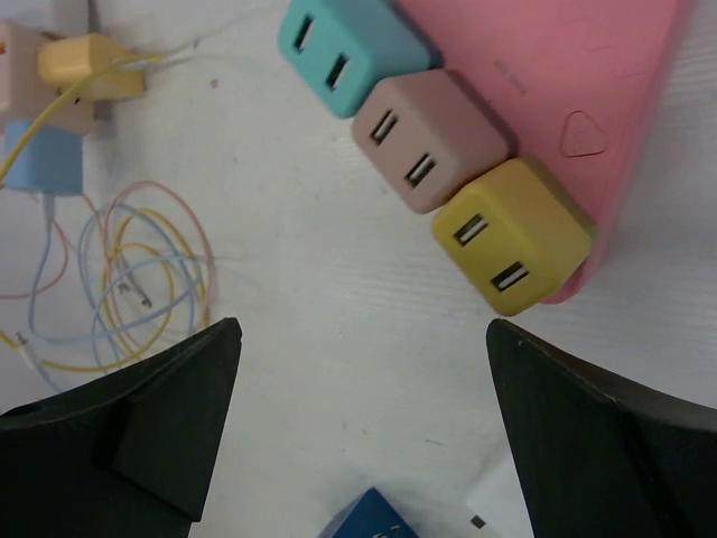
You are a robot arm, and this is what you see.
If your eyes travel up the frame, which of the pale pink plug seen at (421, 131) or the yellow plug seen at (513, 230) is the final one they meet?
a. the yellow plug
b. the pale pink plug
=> b.
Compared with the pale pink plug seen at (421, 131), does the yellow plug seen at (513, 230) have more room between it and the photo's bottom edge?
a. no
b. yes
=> a.
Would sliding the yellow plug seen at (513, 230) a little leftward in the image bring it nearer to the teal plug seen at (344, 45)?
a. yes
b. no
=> a.
